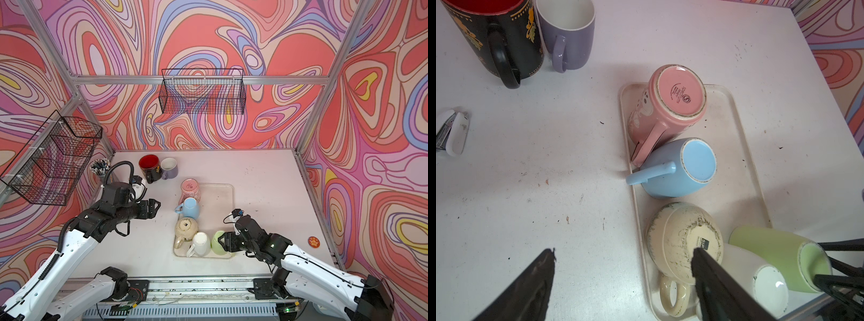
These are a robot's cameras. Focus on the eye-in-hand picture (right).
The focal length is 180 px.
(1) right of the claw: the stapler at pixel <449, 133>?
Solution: No
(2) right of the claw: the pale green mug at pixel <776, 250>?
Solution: Yes
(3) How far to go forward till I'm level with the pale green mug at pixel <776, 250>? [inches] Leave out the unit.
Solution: 4.4
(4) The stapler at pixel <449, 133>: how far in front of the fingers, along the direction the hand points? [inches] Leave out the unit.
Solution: 6.9
